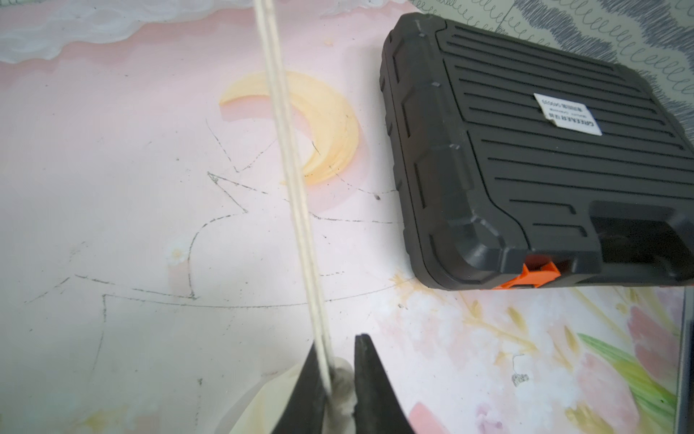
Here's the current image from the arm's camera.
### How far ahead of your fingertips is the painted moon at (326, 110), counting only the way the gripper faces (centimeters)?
23.9

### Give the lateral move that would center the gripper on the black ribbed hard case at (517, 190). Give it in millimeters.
133 to the right

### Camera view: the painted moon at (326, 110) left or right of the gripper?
left

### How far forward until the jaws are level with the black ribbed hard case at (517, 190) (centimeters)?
10.9

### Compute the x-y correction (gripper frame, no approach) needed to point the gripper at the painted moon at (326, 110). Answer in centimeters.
1.8 to the left; 5.8 up

